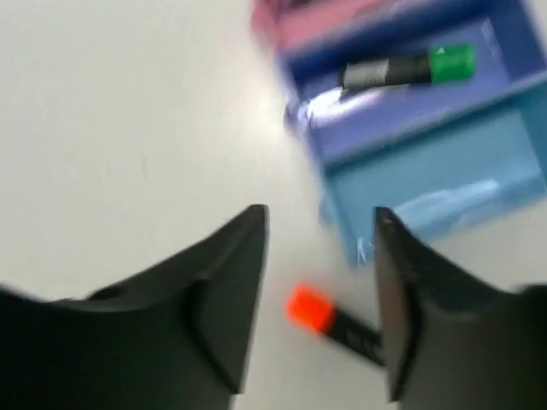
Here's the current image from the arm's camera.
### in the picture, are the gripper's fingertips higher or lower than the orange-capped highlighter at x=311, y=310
higher

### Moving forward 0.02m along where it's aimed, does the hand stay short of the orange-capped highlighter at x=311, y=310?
yes

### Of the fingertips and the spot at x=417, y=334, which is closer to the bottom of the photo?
the spot at x=417, y=334

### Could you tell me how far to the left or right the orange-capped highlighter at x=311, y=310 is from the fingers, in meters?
left 0.012m

